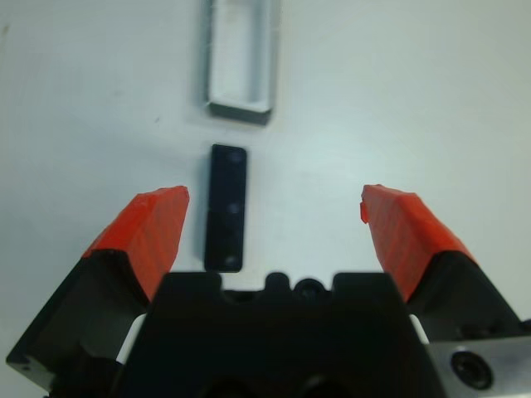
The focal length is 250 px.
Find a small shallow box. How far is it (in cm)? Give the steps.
Position in the image: (242, 60)
Endpoints: (209, 60), (276, 62)
Span in pixels = sqrt((276 - 209)^2 + (62 - 60)^2) = 67 px
Physical span: about 4.7 cm
Depth = focal length * physical span / span in pixels = 250 * 4.7 / 67 = 17.5 cm
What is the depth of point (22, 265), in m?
0.153
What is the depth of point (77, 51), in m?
0.165
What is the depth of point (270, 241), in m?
0.200
